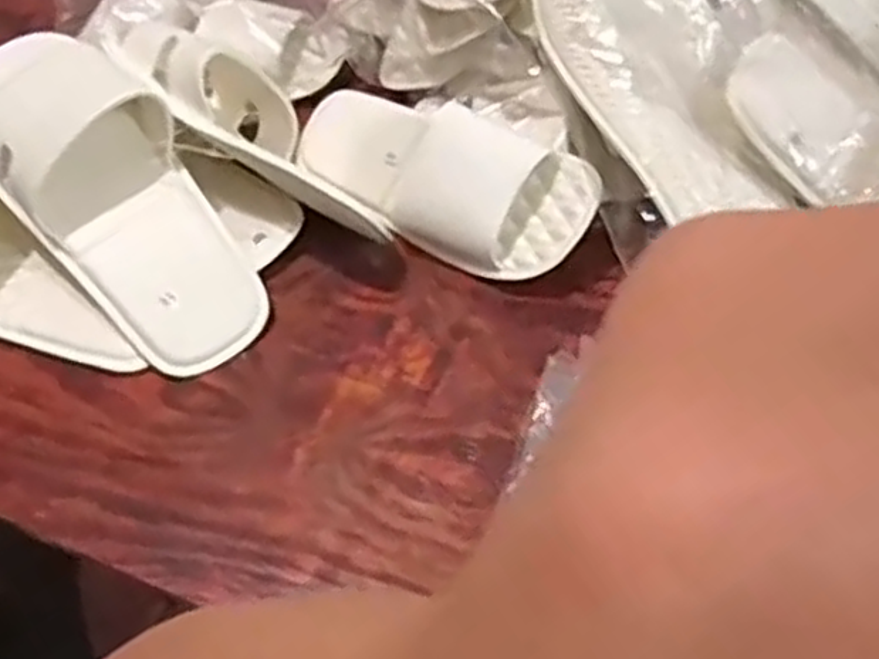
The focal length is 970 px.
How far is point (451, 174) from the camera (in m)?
0.643
